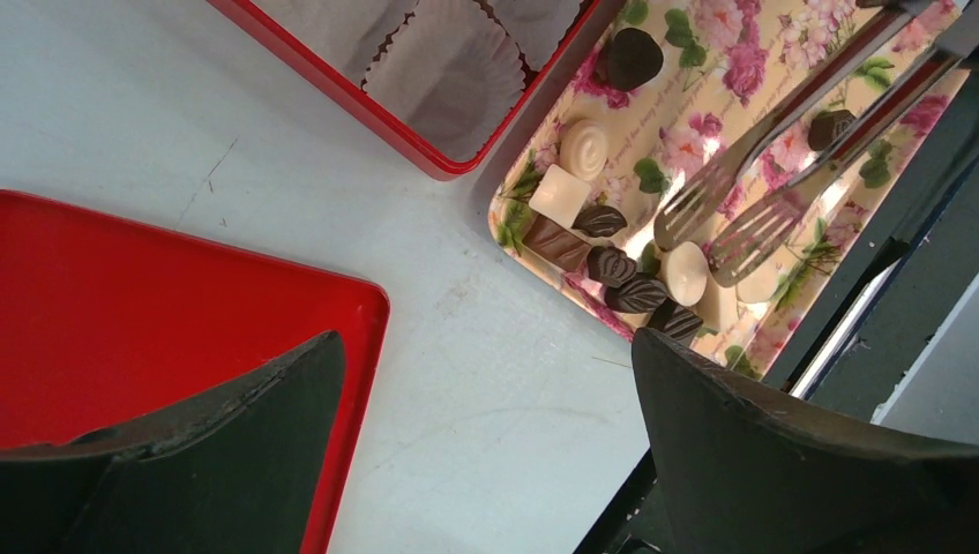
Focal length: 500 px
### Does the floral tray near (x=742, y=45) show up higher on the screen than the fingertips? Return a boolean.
true

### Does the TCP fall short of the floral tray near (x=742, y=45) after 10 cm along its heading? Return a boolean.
true

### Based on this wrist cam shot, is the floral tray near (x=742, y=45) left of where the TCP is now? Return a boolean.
false

